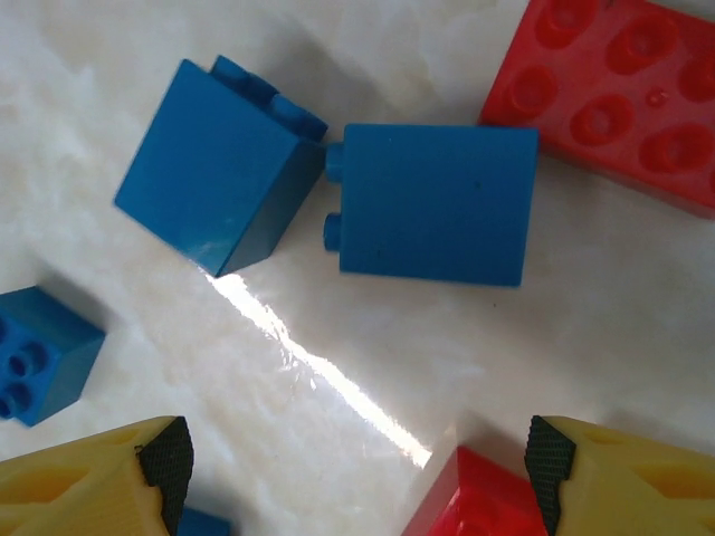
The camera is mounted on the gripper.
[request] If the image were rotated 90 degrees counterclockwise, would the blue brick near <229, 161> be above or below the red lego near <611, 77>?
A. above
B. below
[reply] B
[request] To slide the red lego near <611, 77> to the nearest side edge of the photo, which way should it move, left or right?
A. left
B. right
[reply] B
